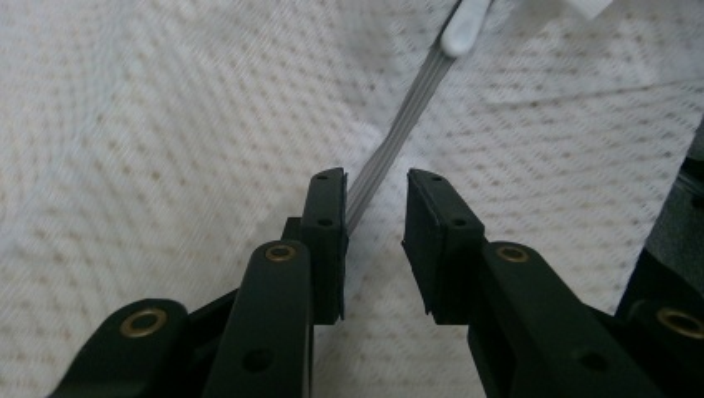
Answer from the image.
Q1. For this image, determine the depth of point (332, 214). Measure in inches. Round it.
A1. 3

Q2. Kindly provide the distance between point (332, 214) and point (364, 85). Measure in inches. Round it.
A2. 3

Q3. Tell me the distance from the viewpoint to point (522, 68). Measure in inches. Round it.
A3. 6

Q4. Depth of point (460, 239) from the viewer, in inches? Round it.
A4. 3

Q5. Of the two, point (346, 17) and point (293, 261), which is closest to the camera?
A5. point (293, 261)

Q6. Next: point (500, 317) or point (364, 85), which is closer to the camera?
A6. point (500, 317)

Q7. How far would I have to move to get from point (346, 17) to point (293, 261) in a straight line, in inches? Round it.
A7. 5

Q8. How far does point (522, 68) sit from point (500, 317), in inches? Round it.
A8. 5

